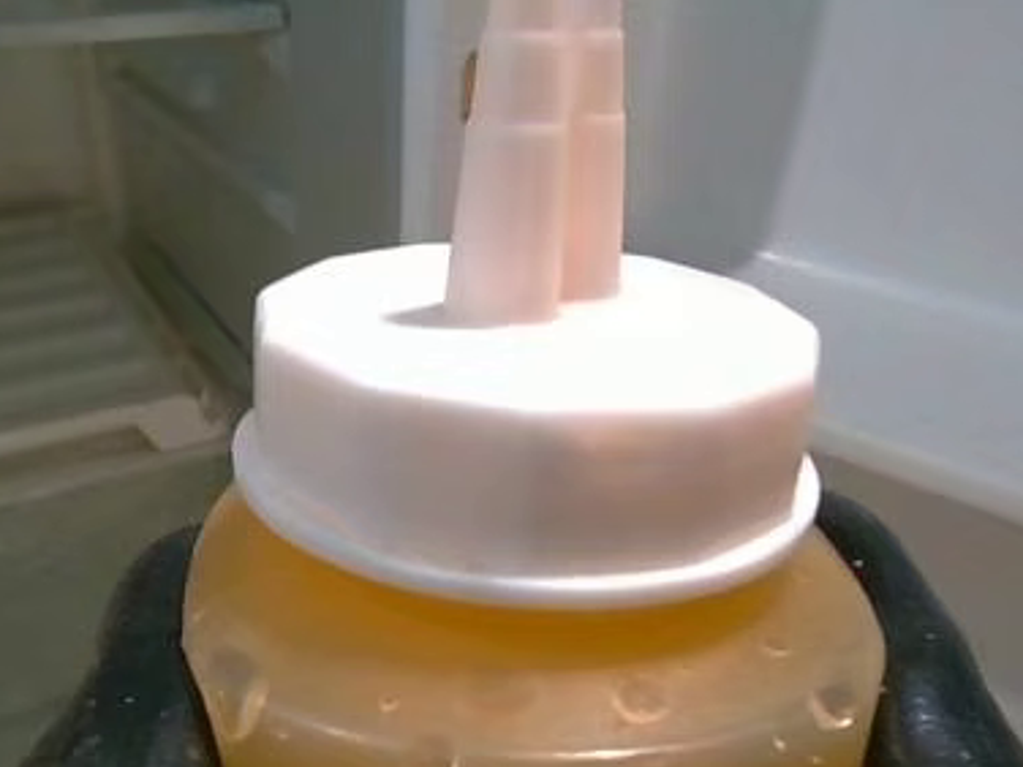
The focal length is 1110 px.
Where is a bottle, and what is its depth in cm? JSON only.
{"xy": [534, 648], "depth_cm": 6.0}
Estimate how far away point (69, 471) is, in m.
0.459
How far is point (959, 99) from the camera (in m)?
0.236
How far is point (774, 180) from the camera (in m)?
0.264
